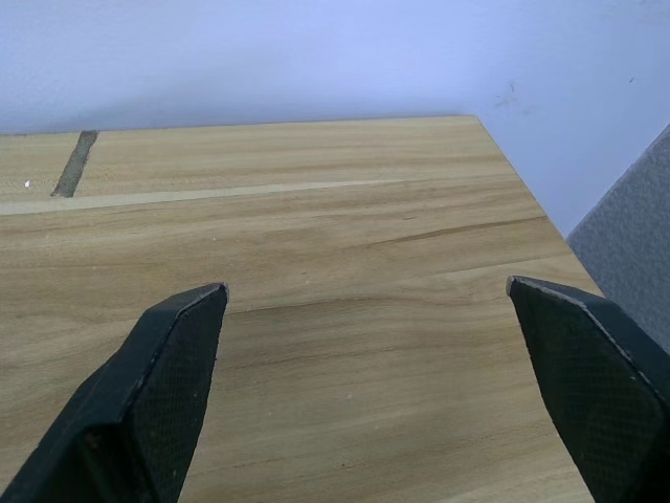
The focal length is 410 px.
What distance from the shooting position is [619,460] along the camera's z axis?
6.4cm

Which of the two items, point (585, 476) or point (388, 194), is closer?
point (585, 476)

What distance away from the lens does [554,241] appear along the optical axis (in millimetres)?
235

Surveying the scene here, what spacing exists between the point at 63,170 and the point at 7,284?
85 mm

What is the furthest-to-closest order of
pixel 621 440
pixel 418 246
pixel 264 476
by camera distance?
pixel 418 246, pixel 264 476, pixel 621 440

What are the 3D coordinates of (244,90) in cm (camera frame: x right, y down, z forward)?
(-6.6, -11.7, 28.9)

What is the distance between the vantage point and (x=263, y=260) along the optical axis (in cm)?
20.1

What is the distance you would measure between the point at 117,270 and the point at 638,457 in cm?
19.6

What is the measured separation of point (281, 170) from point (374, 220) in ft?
0.227

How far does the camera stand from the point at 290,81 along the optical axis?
11.61 inches

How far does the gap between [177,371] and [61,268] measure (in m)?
0.151

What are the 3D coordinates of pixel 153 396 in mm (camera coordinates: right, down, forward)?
(-28, 22, 62)

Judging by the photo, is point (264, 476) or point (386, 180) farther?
point (386, 180)

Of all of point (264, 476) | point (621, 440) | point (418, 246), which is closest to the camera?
point (621, 440)

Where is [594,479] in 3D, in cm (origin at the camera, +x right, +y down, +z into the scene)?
(4.5, 3.9, 7.1)

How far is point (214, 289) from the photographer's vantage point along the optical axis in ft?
0.311

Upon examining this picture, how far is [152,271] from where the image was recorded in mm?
190

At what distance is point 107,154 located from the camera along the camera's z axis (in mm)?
248

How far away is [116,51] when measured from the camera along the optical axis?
0.248 metres

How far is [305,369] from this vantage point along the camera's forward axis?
6.47 inches

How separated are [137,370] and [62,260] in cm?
15.9
